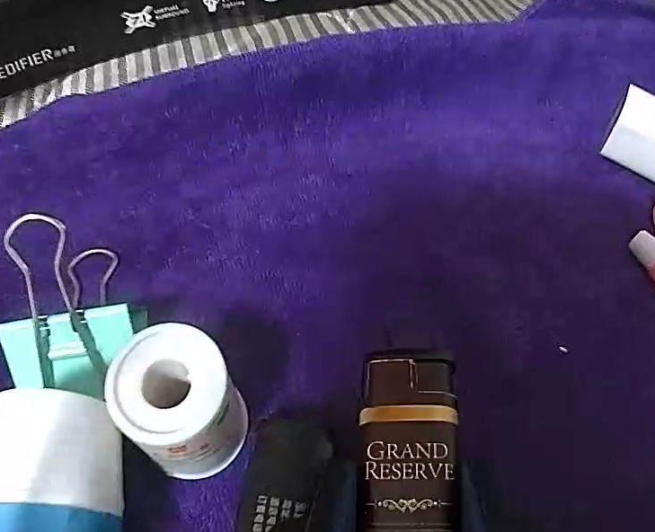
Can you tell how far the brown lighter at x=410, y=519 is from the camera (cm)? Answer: approx. 10.7 centimetres
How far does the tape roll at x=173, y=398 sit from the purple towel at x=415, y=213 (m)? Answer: approx. 0.098 metres
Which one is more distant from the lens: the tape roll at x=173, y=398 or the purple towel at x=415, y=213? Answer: the purple towel
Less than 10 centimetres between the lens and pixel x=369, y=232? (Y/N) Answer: N
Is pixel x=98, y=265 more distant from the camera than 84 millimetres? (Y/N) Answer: Y
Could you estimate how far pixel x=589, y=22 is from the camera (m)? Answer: approx. 0.198 metres
